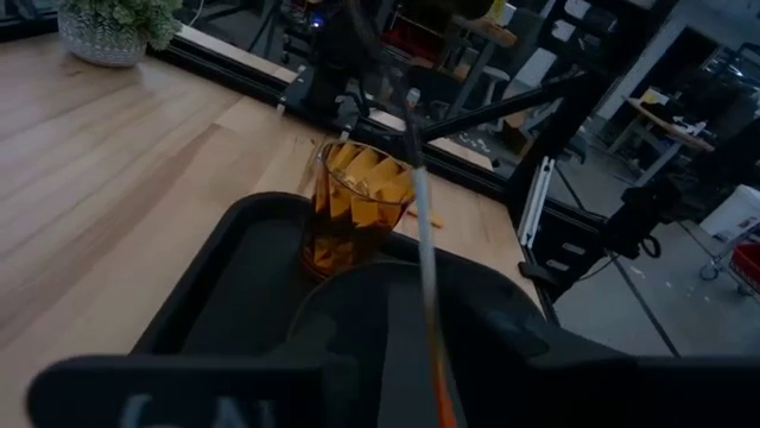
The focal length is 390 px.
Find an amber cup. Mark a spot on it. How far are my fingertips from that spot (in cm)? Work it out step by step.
Where the fingertips would meet: at (418, 285), depth: about 11.0 cm
Amber cup: at (362, 197), depth: about 29.6 cm
Ahead = object depth - fingertip depth = 29.6 - 11.0 = 18.6 cm
Right of the fingertips: about -2.5 cm
Down from the fingertips: about -3.5 cm
Straight-line distance = sqrt(ahead^2 + right^2 + down^2) = sqrt(18.6^2 + (-2.5)^2 + (-3.5)^2) = 19.1 cm
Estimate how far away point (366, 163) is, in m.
0.367
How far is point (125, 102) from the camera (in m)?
0.456
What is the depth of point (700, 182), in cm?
54.8
